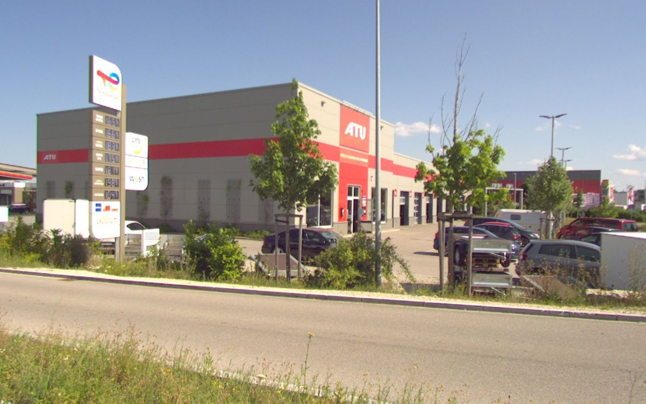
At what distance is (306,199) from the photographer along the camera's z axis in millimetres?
13214

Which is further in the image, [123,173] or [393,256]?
[123,173]

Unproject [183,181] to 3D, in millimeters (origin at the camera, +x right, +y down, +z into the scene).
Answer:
(-9348, -1324, 32364)

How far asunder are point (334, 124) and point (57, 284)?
2421 centimetres

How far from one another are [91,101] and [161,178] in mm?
19647

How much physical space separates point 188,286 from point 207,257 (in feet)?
12.7

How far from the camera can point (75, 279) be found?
11.7 metres

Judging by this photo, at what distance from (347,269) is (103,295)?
5.30m

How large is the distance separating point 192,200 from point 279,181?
20.8 meters

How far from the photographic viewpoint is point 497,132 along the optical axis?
11070mm

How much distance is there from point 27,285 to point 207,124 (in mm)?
21780

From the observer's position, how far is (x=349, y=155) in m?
35.7

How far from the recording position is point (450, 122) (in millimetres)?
10772

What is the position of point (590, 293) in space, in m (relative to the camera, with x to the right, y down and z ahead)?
(5.70, 1.90, 11.03)

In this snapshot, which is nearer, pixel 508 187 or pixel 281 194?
pixel 508 187

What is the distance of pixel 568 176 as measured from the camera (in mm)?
28603

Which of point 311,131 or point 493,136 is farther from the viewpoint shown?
point 311,131

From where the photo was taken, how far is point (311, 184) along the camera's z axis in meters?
13.0

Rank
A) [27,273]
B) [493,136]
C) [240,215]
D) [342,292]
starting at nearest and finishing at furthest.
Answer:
[342,292], [493,136], [27,273], [240,215]

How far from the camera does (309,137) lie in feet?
43.4

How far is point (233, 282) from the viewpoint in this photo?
11.5m

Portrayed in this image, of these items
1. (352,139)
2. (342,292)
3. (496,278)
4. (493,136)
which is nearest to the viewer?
(342,292)

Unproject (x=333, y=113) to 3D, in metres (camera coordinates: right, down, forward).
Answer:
(0.69, -5.70, 33.06)
